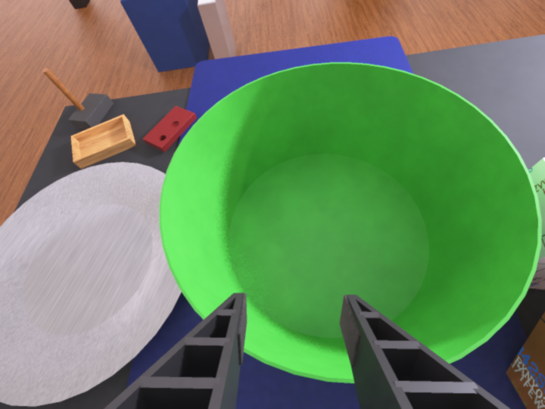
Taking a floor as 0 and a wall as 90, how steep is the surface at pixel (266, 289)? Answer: Roughly 0°.
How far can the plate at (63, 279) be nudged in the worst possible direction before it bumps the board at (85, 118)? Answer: Roughly 3.9 inches.
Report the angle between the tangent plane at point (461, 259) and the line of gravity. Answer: Roughly 15°.
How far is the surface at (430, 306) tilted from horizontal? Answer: Roughly 74°.
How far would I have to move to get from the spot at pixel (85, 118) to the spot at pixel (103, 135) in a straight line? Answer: Roughly 1.6 inches.
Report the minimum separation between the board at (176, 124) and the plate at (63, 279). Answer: Roughly 1.5 inches.
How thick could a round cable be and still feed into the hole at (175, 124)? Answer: Roughly 0.5 inches.
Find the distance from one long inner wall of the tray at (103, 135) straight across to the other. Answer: Roughly 2.0 inches.
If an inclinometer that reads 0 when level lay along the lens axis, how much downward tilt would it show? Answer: Roughly 60°.
